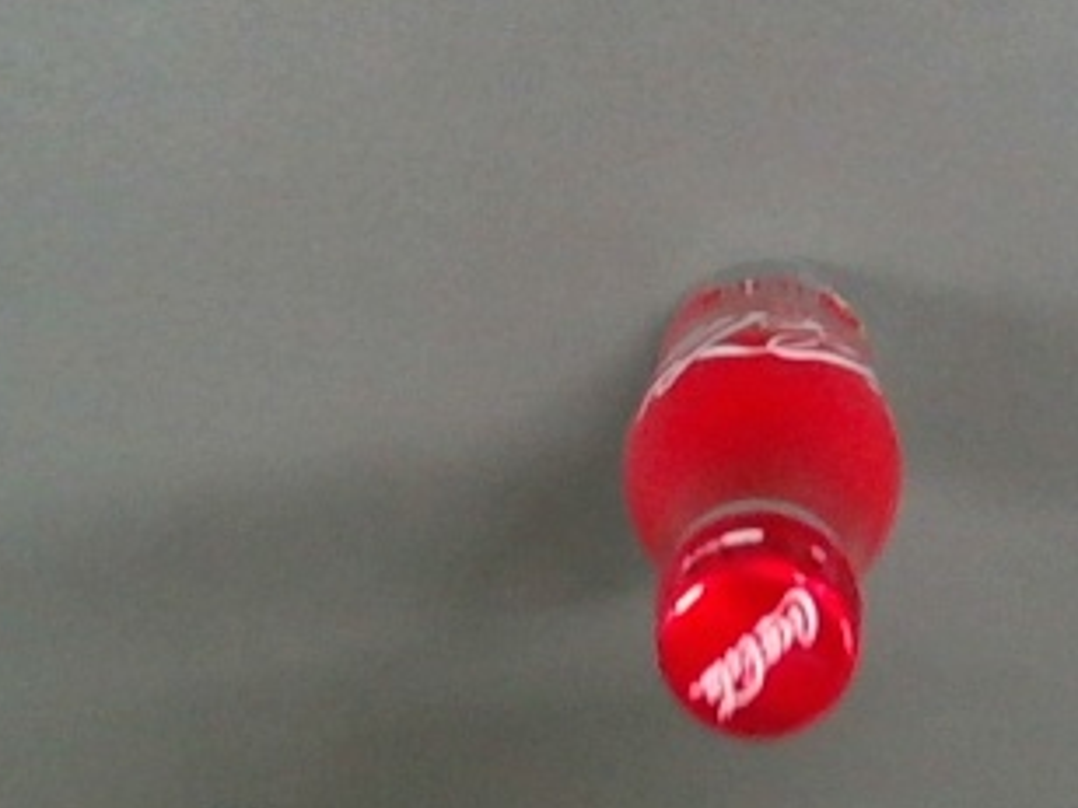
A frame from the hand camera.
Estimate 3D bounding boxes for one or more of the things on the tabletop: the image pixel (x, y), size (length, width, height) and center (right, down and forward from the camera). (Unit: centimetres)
- red bottle: [663, 473], [4.7, 3.8, 16.9], [4.2, 0.4, 25.7] cm

